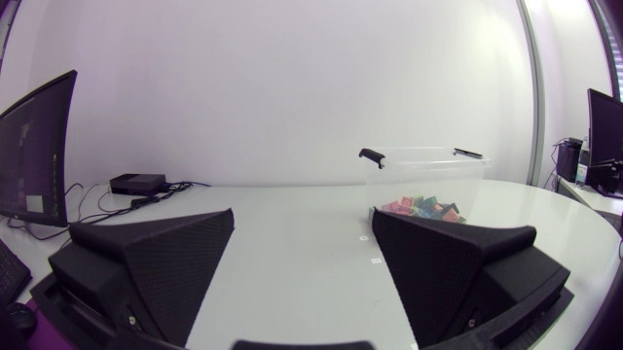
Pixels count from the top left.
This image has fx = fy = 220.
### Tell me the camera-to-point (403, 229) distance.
about 7.6 centimetres

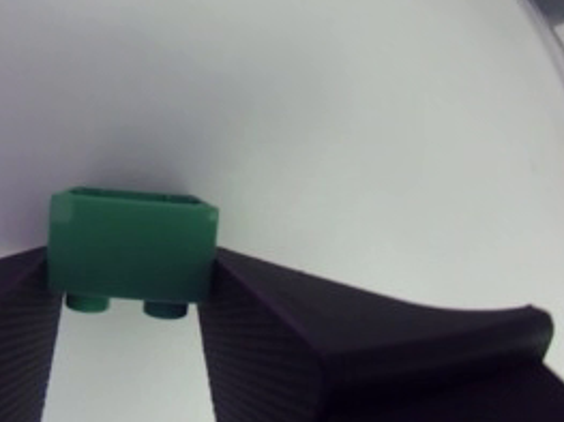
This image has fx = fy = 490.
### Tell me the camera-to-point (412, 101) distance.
about 13.9 centimetres

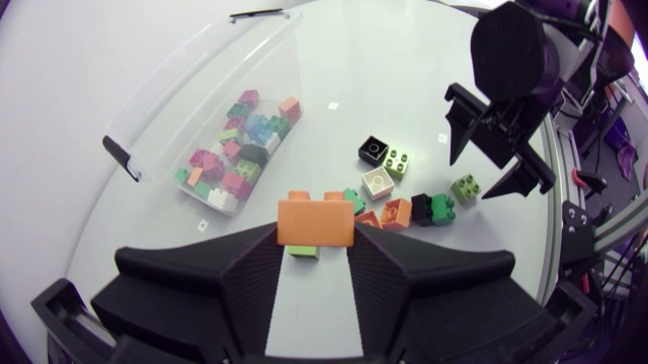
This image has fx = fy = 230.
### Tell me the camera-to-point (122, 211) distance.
about 35.7 centimetres

